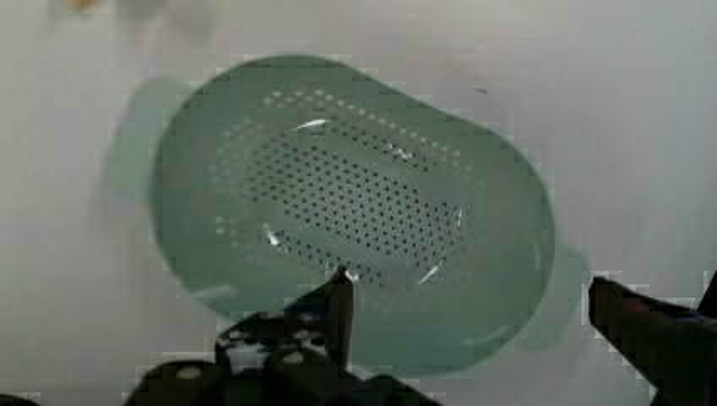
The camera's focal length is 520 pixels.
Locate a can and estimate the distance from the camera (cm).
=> I can't spot any can.
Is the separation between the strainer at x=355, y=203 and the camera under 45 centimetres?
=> yes
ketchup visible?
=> no
